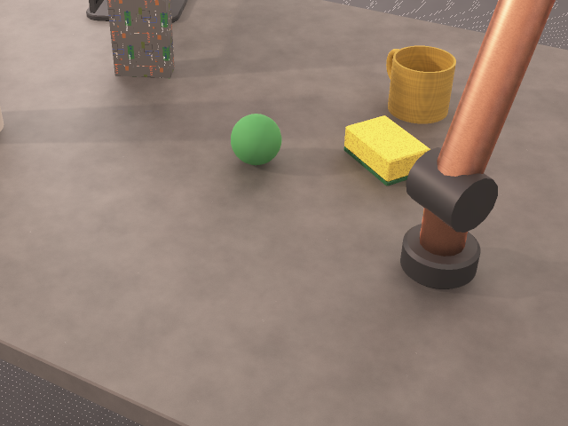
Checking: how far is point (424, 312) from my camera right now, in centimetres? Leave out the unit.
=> 86.2
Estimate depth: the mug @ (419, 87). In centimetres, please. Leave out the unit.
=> 114.8
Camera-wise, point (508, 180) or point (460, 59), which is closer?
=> point (508, 180)
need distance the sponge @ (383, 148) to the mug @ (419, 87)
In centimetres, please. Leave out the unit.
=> 14.7
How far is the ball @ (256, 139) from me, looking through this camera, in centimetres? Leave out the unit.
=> 103.8
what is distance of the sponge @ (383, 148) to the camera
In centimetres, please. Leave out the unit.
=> 105.2
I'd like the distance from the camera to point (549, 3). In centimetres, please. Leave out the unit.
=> 75.6
